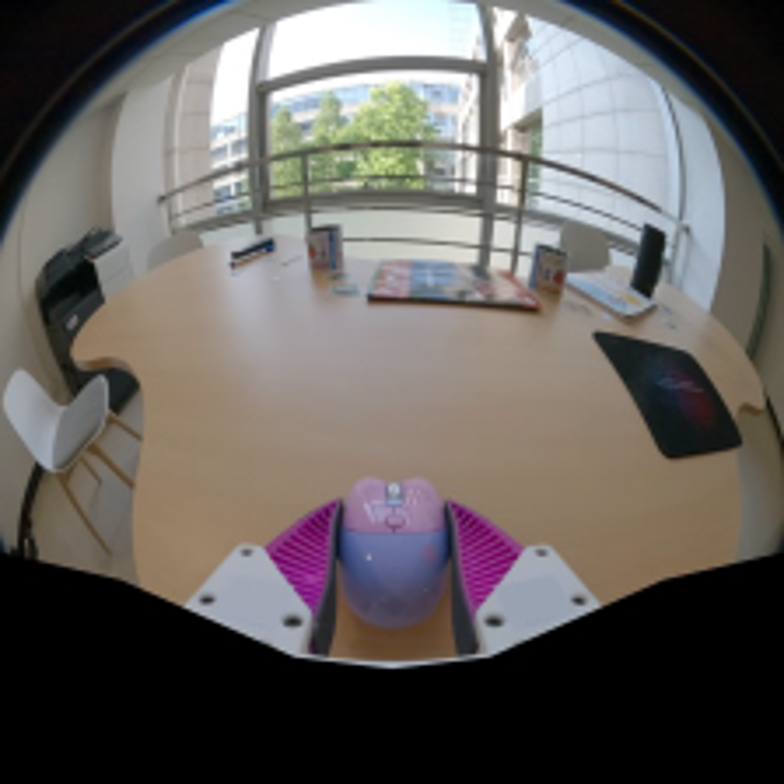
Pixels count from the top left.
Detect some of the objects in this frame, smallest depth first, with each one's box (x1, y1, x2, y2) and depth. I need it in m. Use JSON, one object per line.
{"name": "small card box", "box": [528, 245, 567, 294], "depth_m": 0.462}
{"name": "colorful board game", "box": [368, 259, 539, 312], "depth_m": 0.510}
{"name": "white chair", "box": [560, 220, 609, 273], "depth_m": 1.152}
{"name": "white chair", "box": [147, 231, 203, 270], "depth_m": 1.196}

